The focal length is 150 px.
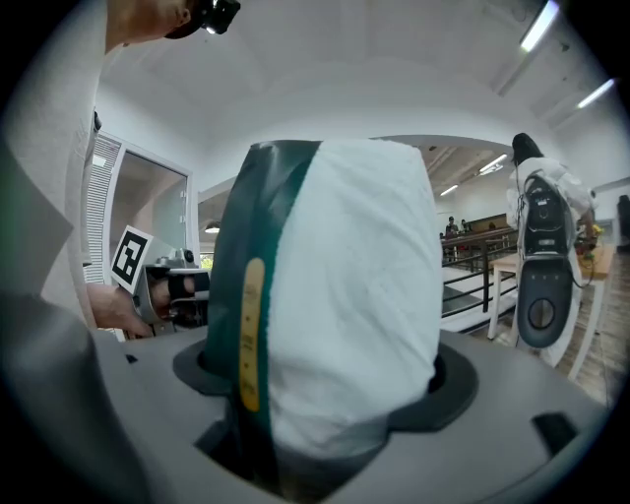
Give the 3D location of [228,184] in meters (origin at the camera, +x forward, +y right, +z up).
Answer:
(1.448, -0.991, 0.766)

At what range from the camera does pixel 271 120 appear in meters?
1.346

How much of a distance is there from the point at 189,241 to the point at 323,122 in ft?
6.118

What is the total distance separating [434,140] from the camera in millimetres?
1019

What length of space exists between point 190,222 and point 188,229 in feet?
0.263

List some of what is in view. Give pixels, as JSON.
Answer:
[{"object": "packet", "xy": [335, 295]}]

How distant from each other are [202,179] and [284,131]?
1.179m

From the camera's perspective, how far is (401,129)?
3.361ft

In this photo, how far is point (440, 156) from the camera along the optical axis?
2804mm

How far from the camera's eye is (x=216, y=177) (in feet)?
4.670

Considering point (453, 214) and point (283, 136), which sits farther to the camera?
point (453, 214)

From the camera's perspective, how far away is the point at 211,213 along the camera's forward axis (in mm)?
3866

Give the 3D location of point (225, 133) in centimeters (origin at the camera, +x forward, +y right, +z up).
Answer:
(150.0, -122.8, 161.1)

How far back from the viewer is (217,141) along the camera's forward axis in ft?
5.004

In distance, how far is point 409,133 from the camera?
100.4cm

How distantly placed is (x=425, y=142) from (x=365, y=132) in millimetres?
634
